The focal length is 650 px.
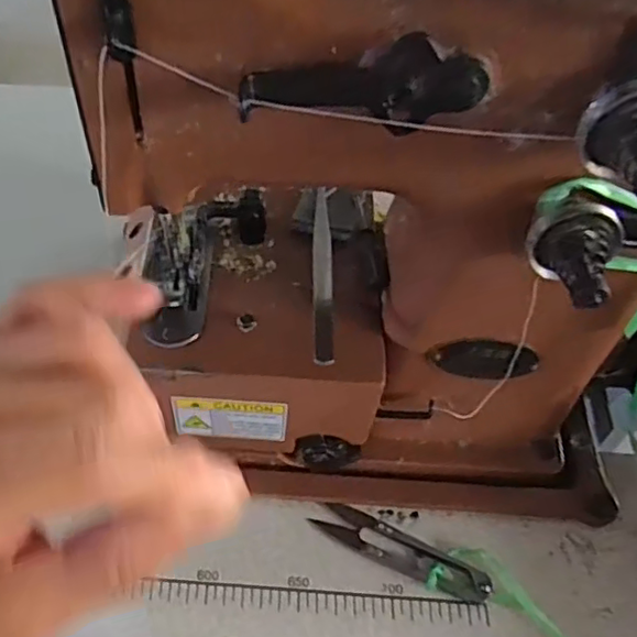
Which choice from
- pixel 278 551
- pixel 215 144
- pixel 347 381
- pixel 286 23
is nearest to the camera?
pixel 286 23

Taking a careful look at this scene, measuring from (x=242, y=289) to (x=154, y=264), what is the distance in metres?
0.052

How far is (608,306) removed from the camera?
12.57 inches

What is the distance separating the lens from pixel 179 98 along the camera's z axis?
24.5cm

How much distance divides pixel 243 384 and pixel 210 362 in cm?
2.0

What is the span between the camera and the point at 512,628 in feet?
1.140

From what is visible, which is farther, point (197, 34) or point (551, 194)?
point (551, 194)

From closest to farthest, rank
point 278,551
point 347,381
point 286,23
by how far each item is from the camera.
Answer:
point 286,23, point 347,381, point 278,551

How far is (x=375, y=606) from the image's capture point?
0.348 metres

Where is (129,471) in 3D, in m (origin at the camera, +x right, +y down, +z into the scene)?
(-0.041, 0.033, 0.135)

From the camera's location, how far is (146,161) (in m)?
0.266

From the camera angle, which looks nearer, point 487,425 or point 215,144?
point 215,144

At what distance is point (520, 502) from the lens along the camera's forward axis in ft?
1.321

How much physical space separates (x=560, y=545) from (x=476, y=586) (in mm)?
61

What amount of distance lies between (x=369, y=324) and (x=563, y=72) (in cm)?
15.0

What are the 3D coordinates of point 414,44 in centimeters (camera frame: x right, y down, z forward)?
(2.8, -8.5, 22.6)

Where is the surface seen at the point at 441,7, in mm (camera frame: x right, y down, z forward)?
(36, -95, 225)

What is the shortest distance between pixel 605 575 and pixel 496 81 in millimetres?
278

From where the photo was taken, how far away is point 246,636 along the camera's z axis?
333mm

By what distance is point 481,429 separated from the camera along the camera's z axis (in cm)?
39.2

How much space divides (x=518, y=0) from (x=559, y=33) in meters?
0.017

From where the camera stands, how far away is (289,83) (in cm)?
23.9

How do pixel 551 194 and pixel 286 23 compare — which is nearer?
pixel 286 23
